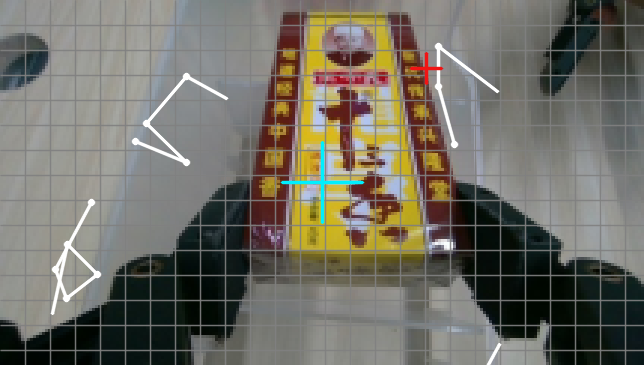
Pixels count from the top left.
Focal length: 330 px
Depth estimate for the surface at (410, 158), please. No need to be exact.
~94 mm
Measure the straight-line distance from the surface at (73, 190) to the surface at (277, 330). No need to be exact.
~158 mm
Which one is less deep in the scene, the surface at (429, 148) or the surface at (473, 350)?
The surface at (429, 148)
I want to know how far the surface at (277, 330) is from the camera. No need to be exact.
~184 mm
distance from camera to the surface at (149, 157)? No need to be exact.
~127 mm
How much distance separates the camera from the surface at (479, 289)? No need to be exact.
~81 mm
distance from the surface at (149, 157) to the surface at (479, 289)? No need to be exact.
~120 mm
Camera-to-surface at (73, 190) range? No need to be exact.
~211 mm
